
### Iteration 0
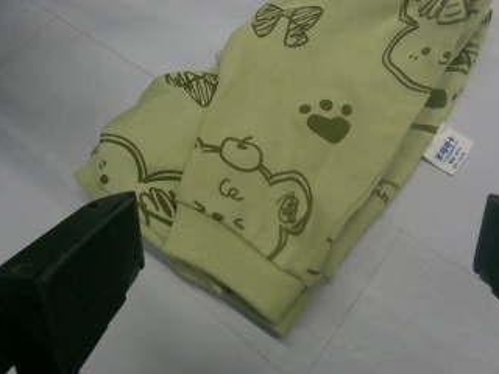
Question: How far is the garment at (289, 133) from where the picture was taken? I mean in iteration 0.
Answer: Approximately 18.0 centimetres


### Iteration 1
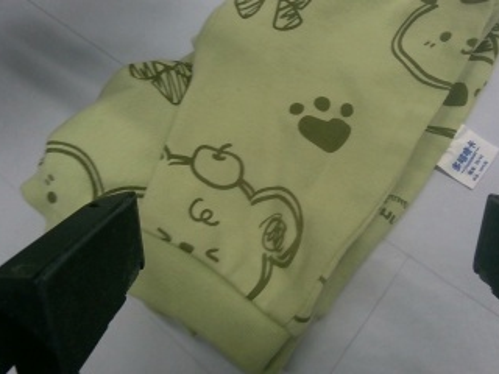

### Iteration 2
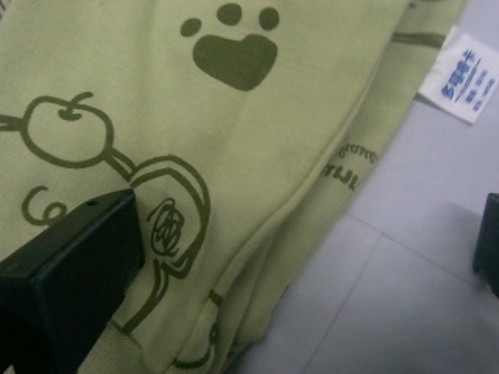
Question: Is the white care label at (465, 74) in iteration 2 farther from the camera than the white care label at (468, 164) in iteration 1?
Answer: No

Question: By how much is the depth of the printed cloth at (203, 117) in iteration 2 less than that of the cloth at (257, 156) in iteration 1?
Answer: 5.4 centimetres

